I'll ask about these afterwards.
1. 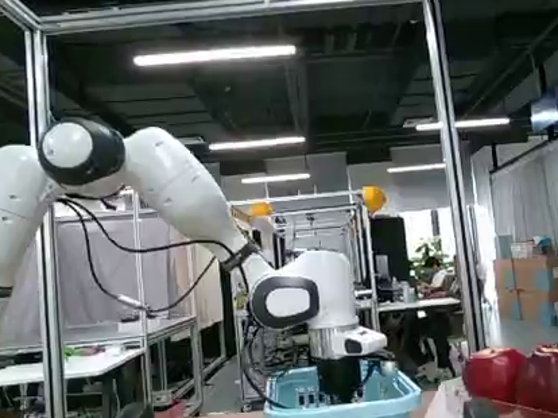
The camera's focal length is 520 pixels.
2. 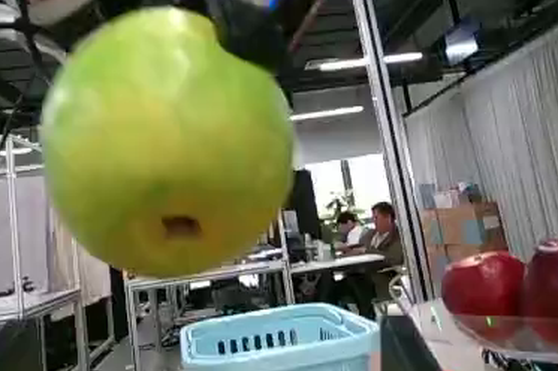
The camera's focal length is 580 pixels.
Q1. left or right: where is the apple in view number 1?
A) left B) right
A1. B) right

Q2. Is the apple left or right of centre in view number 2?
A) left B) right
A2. A) left

